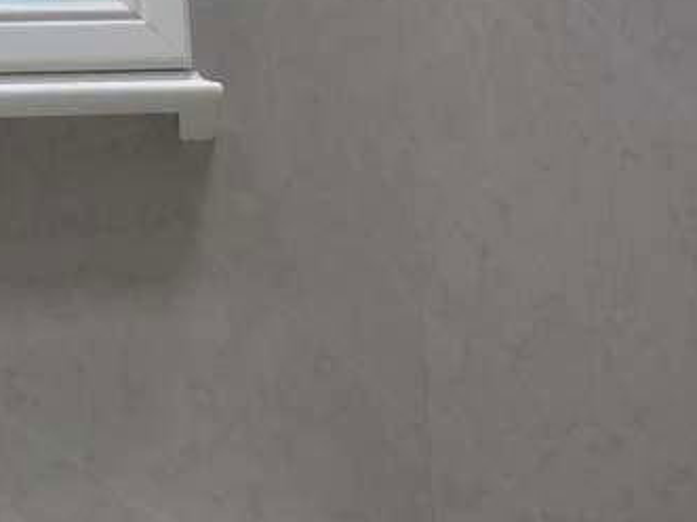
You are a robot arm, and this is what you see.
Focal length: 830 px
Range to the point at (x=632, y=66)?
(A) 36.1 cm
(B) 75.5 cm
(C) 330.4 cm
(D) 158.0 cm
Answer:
B
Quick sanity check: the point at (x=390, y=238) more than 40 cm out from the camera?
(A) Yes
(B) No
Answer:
A
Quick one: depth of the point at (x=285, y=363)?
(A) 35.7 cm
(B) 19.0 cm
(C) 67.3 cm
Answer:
C
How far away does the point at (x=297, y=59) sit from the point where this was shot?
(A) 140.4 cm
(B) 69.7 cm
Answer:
B
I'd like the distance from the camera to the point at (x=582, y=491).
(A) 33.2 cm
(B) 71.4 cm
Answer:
B
